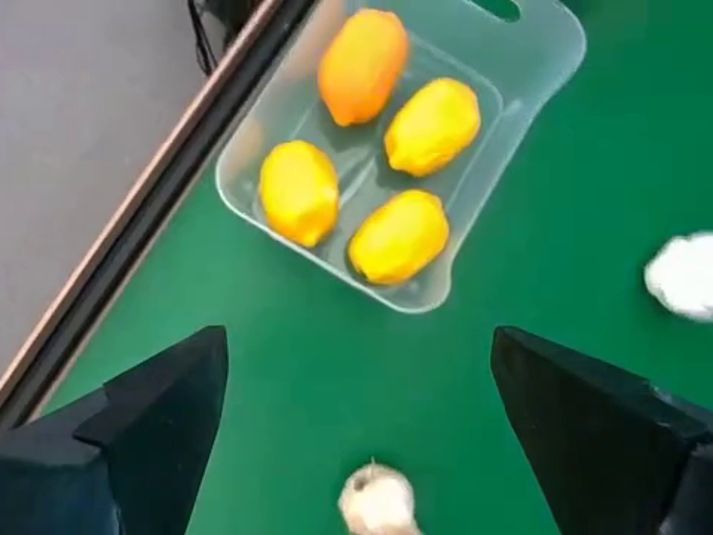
Input: Is it more than 190 mm from the camera to point column 495, row 312?
Output: Yes.
Input: Estimate depth: point column 77, row 329. [mm] No need to be exact. Just the number.
Output: 294
Input: Identify the one closer to the camera: point column 46, row 137 or point column 664, row 85.
Output: point column 664, row 85
Input: I want to know how far point column 511, row 379 is from the camera. [mm] No need to be exact. Just the number.
Output: 103
Input: What depth does the camera see point column 241, row 474 at? [mm] No need to be exact. Just the number.
Output: 310
Input: quick q: point column 498, row 37 under 100 mm from the cam?
Output: No.
